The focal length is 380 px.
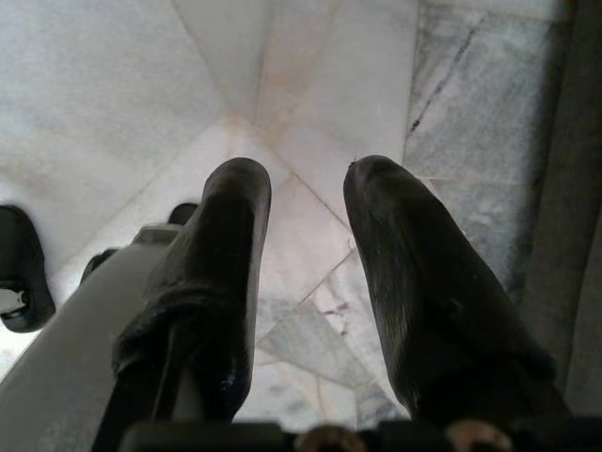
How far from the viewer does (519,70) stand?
2.147 feet

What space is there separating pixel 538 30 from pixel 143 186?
716 mm

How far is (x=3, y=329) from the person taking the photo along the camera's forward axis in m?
0.583

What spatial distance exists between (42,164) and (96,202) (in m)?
0.095

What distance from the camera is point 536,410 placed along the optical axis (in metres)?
0.066

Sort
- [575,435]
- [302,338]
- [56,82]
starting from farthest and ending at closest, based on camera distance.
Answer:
1. [302,338]
2. [56,82]
3. [575,435]

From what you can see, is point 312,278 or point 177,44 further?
point 312,278

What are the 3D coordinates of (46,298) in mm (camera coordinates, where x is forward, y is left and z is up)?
(583, 393, -122)

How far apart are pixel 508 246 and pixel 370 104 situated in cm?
37.4

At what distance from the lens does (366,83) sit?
62.3cm

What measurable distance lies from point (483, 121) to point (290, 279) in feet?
1.442

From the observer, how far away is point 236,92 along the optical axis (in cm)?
59.5

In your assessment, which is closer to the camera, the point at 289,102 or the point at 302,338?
the point at 289,102

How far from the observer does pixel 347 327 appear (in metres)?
0.683

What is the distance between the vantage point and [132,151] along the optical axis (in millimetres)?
586

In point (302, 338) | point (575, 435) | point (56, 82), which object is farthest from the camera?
point (302, 338)

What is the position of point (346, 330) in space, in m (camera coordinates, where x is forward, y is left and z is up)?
(0.684, -0.085, -0.200)

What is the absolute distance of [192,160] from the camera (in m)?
0.599

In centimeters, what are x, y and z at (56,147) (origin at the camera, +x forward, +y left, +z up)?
(57.2, 37.0, 11.0)

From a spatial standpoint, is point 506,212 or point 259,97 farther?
point 506,212

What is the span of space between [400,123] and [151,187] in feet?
1.388

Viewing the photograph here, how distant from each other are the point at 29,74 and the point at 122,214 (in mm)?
241

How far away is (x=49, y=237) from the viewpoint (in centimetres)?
58.1
